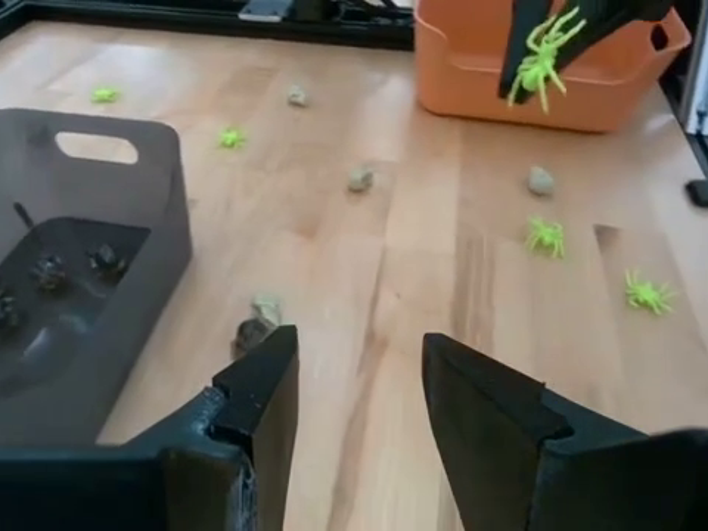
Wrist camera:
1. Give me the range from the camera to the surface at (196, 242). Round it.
About 0.32 m.
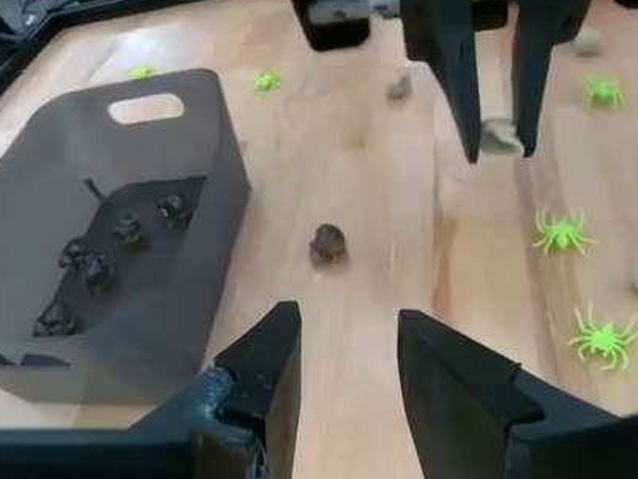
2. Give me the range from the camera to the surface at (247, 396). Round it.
About 0.07 m.
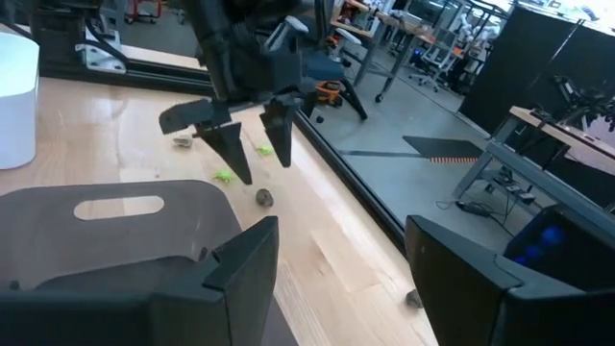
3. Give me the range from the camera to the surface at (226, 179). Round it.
About 0.40 m.
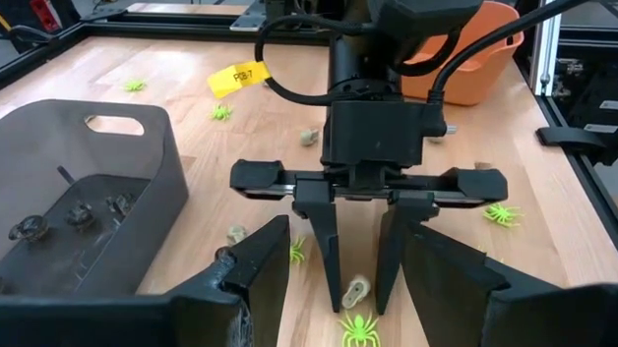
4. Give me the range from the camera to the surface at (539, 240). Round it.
About 0.25 m.
